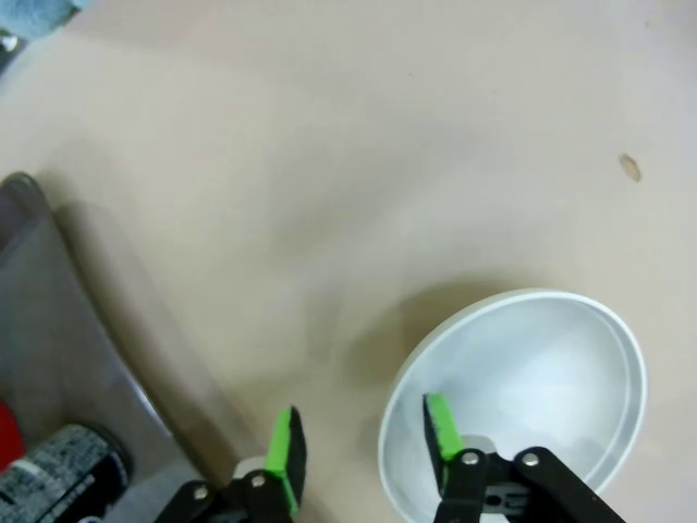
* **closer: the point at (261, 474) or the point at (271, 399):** the point at (261, 474)
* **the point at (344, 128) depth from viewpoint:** 16 cm
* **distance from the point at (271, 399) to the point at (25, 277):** 14 cm
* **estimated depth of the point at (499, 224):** 16 cm
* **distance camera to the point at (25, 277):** 16 cm
